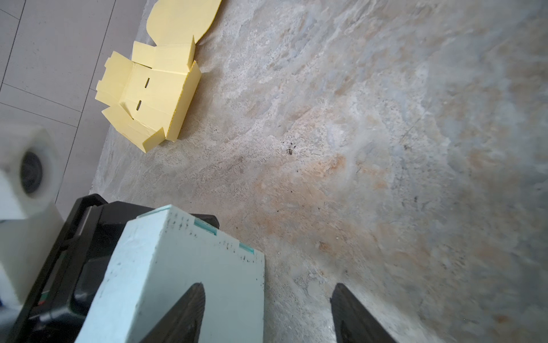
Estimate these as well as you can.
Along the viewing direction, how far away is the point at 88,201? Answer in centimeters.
15.4
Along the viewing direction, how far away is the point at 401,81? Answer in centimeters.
14.0
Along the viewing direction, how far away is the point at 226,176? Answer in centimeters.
22.5
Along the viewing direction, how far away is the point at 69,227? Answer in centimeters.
13.2
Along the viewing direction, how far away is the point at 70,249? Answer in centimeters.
12.0
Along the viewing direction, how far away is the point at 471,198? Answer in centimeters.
11.1
